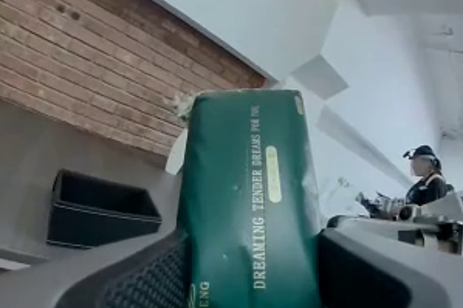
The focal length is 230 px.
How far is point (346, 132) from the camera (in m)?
2.020
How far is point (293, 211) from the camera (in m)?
0.087
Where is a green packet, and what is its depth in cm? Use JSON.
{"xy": [250, 205], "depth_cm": 8.9}
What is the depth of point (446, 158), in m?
4.097
